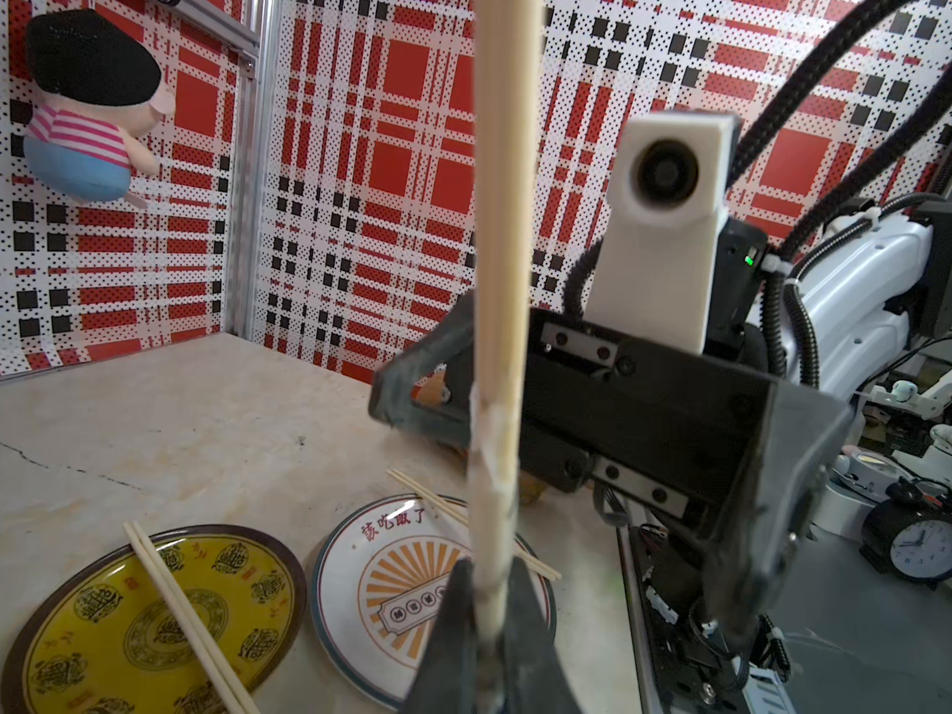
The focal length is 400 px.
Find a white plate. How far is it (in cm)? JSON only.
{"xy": [390, 554], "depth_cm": 36.1}
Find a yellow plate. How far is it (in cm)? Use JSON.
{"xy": [100, 655], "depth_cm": 24.1}
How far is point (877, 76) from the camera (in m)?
0.525
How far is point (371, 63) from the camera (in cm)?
64.2
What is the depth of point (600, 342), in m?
0.171
